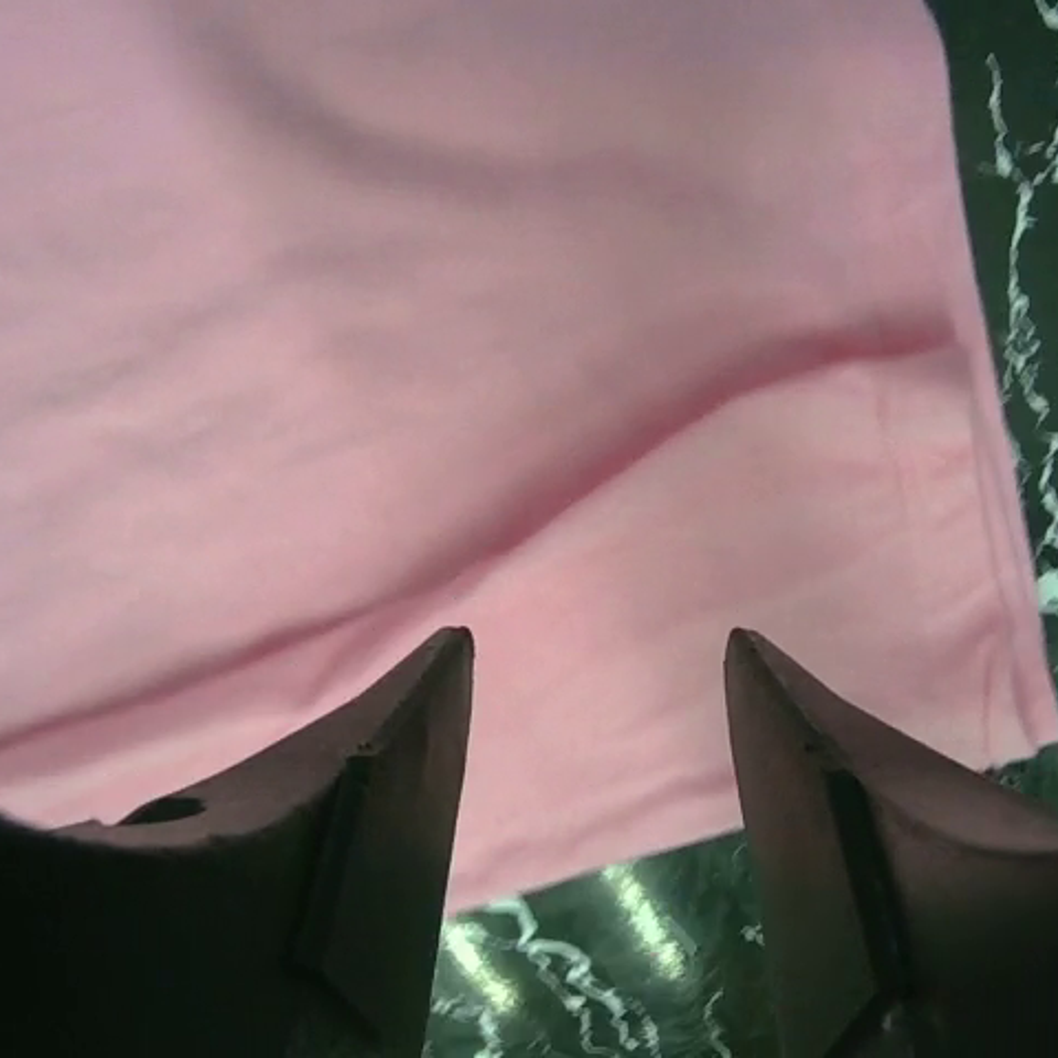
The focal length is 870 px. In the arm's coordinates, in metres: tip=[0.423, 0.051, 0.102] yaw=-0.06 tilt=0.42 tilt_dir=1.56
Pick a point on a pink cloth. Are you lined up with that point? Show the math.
Pink cloth: pixel (336, 329)
Where the gripper would land: (607, 463)
Offset right in the image ≈ -0.065 m
Offset up in the image ≈ 0.037 m
Image right, in the arm's axes = (cos(yaw), sin(yaw)) = (cos(-0.06), sin(-0.06)) = (0.998, -0.060)
Image up, in the arm's axes = (-sin(yaw), cos(yaw)) = (0.060, 0.998)
Move = offset right * image right + offset up * image up = -0.065 * (0.998, -0.060) + 0.037 * (0.060, 0.998) = (-0.063, 0.041) m
Goal = tip + move = (0.423, 0.051) + (-0.063, 0.041) = (0.360, 0.092) m
Length of the move = sqrt((-0.063)^2 + 0.041^2) = 0.075 m
Lined up (within 0.02 m)? 0.075 >= 0.02, so no
